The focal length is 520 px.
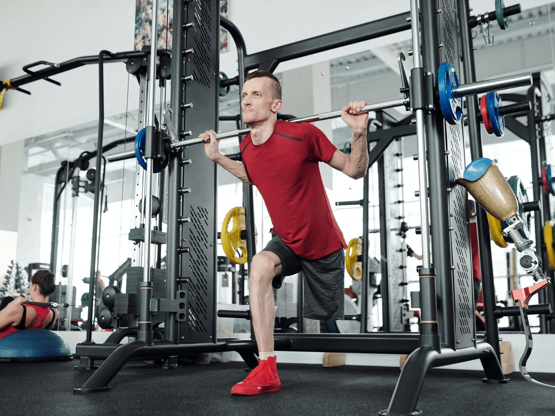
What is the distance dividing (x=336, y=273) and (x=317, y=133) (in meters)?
0.60

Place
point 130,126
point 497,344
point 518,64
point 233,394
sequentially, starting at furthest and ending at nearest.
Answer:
point 130,126, point 518,64, point 497,344, point 233,394

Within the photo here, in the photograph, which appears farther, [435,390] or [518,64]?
[518,64]

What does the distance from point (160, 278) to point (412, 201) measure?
2.90 metres

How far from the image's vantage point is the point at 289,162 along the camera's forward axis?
2.11 m

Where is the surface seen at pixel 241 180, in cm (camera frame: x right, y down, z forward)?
(-16, -13, 237)

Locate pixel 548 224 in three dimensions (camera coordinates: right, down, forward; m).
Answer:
(1.76, 0.11, 3.37)

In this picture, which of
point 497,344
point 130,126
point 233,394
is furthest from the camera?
point 130,126

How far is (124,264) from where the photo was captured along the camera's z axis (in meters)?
5.08

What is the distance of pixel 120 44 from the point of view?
5.06 metres

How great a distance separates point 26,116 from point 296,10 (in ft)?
11.9

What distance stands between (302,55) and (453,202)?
4.62ft

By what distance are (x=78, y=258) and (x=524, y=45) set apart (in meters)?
4.77

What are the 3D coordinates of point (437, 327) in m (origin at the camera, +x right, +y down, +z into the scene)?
(0.52, 0.39, 1.70)

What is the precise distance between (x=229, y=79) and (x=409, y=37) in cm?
178

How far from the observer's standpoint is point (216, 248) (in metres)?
2.61

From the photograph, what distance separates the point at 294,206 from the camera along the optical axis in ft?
7.01

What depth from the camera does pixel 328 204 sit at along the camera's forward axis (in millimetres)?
2242

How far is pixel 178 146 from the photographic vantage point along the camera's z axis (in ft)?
7.86

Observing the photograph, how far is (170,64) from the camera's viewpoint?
3.25 metres

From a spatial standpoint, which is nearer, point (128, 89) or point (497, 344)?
point (497, 344)

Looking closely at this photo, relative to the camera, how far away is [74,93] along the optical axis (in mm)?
5614

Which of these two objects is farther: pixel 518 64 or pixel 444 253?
pixel 518 64
